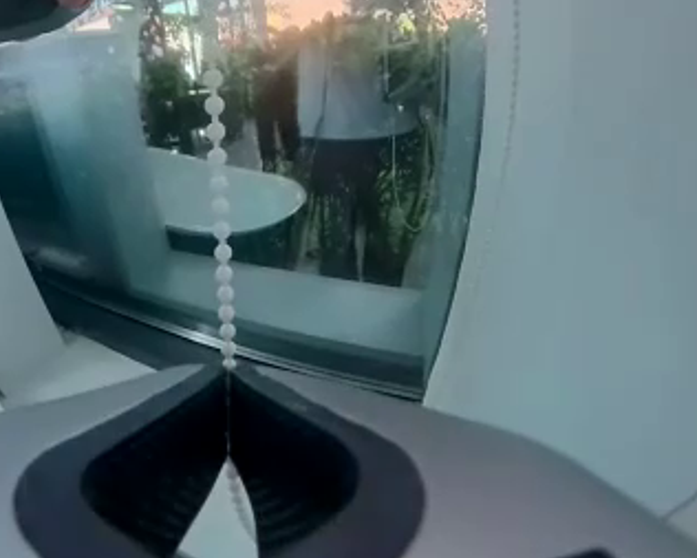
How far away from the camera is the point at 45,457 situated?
4.5cm

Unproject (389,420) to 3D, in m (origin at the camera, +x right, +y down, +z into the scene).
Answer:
(0.010, 0.033, 0.082)

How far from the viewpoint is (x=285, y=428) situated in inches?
3.32

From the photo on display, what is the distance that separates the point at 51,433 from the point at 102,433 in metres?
0.011

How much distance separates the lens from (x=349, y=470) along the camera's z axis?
0.068m

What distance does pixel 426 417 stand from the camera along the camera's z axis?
84mm

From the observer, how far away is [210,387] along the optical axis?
0.091 m

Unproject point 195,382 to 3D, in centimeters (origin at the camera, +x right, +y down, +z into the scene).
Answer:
(-4.1, 3.1, 8.9)

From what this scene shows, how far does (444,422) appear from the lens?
8.2 centimetres

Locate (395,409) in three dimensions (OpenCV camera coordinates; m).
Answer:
(0.012, 0.032, 0.087)

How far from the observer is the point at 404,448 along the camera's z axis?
7.2 centimetres

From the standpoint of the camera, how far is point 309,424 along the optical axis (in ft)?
0.259

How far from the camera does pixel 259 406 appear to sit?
3.58 inches
